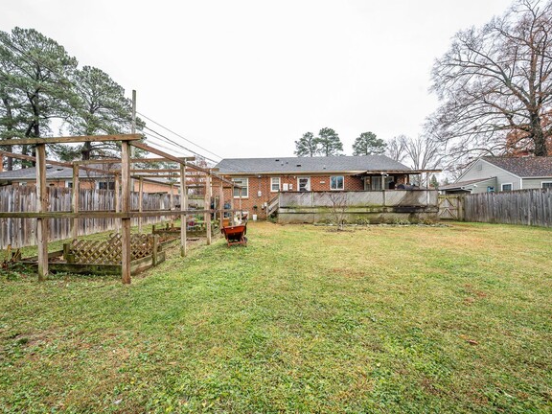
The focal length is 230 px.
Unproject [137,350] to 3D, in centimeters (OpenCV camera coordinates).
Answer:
(-145, 149, 234)

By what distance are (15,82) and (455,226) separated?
32498mm

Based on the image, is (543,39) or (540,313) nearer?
(540,313)

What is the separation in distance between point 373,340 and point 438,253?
575 cm

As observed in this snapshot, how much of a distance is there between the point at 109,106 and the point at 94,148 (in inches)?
169

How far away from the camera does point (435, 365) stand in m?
2.26

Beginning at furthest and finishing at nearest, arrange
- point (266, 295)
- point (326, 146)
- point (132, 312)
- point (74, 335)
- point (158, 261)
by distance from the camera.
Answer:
point (326, 146) > point (158, 261) > point (266, 295) > point (132, 312) > point (74, 335)

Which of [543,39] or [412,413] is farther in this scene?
[543,39]

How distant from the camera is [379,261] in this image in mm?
6154

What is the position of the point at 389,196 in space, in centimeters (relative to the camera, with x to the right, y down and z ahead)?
(716, -63, 1550)

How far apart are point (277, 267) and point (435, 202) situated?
14.1m

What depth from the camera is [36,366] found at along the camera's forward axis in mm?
2060

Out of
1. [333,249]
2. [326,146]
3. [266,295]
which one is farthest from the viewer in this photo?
[326,146]

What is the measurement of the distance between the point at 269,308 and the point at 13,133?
2802 cm

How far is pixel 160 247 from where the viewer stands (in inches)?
277

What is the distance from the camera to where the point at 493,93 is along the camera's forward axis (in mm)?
22425

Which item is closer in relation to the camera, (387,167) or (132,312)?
(132,312)

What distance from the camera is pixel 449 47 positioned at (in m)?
22.3

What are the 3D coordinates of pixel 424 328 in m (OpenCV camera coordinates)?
(1.75, 1.45, 2.93)

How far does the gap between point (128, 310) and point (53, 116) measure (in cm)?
2737

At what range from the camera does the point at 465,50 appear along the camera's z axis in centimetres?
2218

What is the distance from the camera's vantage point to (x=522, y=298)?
154 inches

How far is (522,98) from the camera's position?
22.1m
